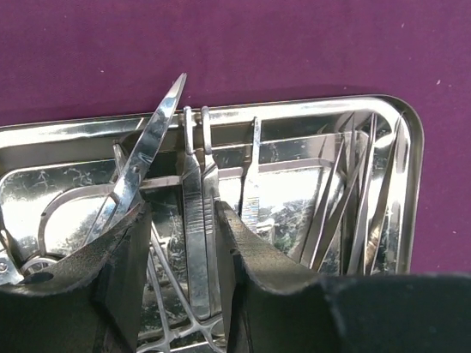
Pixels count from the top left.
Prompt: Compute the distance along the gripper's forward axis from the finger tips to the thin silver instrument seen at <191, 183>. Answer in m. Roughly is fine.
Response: Only counting the approach direction, the thin silver instrument seen at <191, 183> is forward of the fingertip plane by 0.02 metres.

